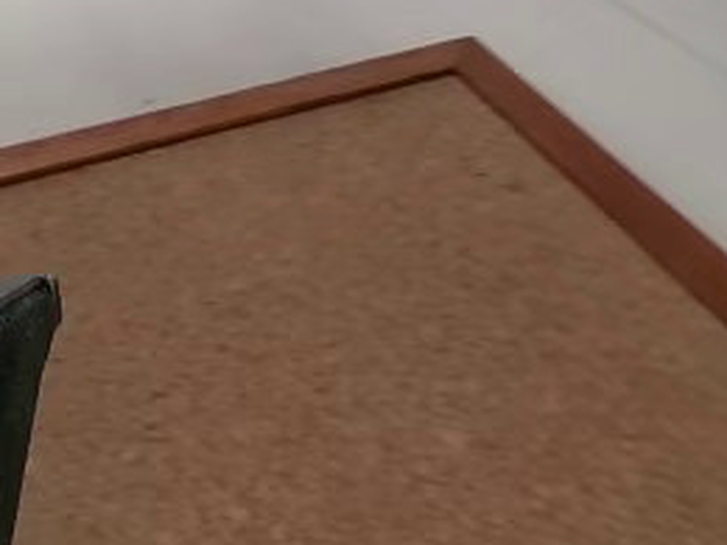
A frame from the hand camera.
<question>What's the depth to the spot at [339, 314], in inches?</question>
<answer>11.2</answer>
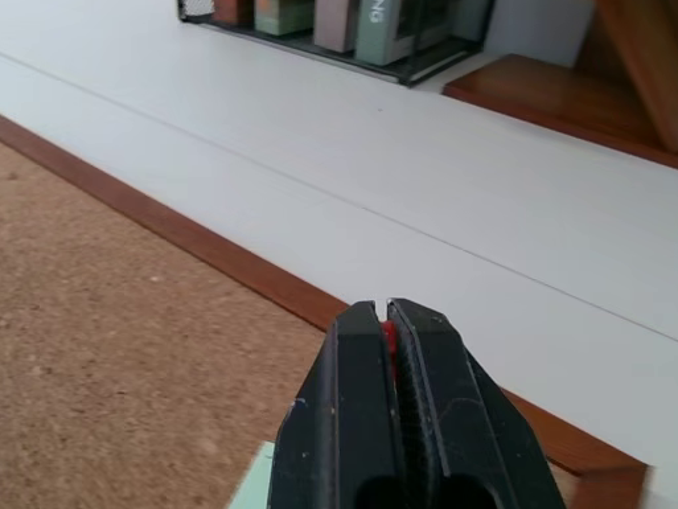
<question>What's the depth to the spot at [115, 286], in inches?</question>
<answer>8.2</answer>
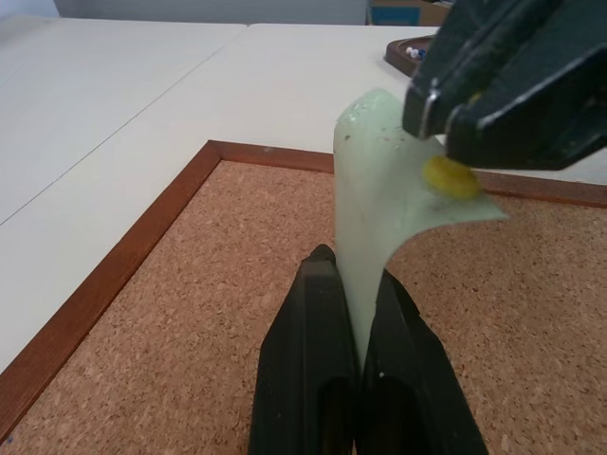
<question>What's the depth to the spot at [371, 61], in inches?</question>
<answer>15.4</answer>
